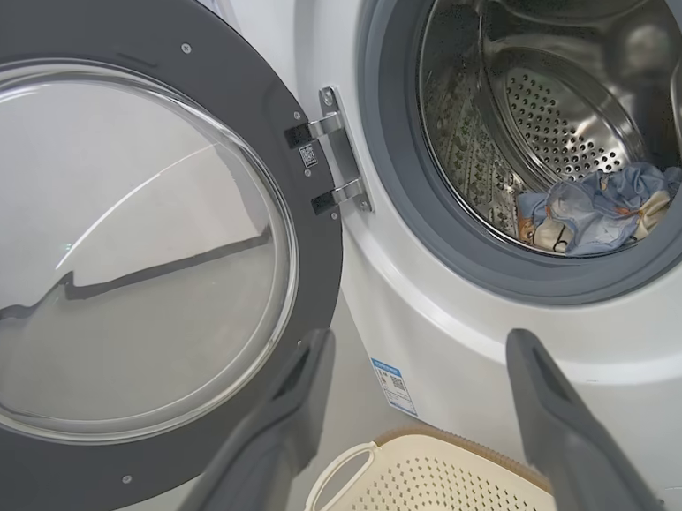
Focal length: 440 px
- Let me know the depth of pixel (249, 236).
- 17.0in
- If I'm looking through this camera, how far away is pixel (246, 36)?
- 18.7in
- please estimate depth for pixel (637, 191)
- 14.6in
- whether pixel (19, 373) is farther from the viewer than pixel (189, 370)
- Nope
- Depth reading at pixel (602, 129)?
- 20.7in
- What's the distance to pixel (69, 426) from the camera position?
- 14.7in
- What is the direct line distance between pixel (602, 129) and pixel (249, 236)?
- 18.3in
